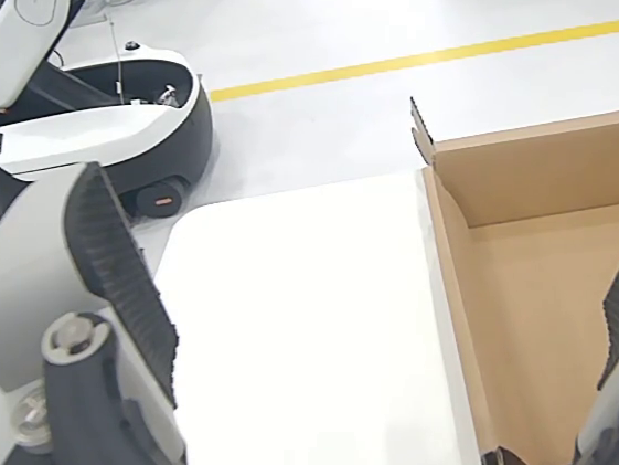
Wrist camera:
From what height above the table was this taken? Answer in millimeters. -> 316
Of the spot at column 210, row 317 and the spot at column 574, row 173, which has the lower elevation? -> spot at column 210, row 317
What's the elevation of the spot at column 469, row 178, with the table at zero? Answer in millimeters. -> 47
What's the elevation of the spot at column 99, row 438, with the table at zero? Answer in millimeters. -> 248
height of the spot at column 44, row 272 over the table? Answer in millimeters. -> 259
